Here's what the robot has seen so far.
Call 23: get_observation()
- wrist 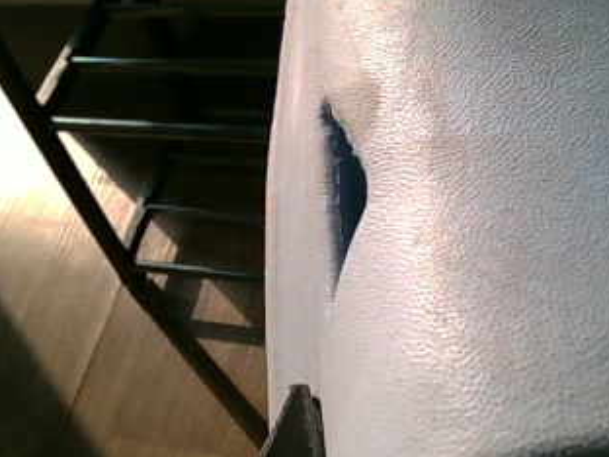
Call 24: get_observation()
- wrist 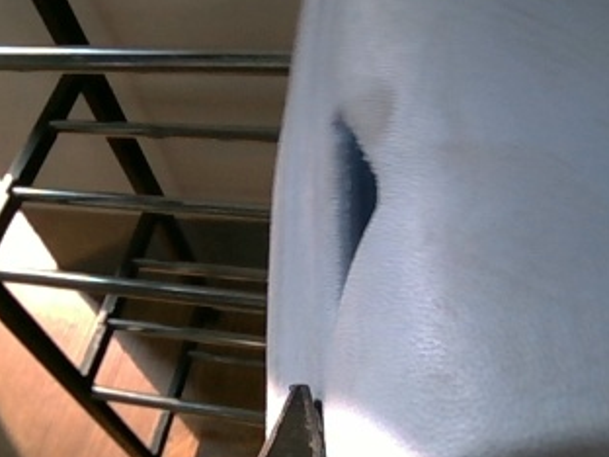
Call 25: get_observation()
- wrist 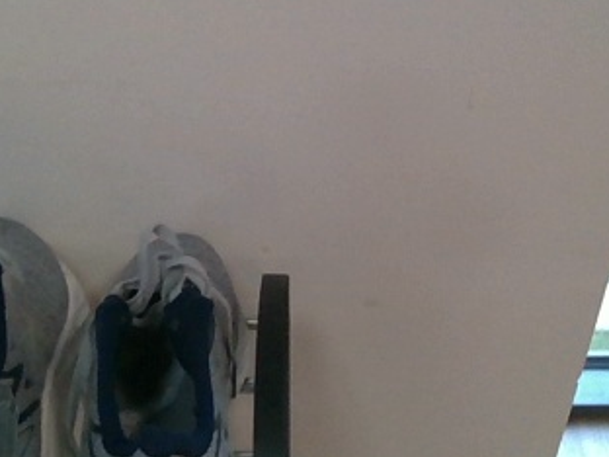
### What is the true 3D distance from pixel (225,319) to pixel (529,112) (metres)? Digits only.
0.248

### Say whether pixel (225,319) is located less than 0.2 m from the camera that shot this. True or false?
false

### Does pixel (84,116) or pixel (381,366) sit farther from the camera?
pixel (381,366)

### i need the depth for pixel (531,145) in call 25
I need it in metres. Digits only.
0.545

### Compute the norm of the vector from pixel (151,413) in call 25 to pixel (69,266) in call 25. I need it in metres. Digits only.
0.188

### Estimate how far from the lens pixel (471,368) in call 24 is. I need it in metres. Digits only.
0.069

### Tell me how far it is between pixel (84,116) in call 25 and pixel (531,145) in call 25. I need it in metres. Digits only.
0.307

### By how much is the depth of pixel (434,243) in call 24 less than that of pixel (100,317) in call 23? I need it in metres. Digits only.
0.732

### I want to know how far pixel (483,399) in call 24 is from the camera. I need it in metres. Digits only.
0.067

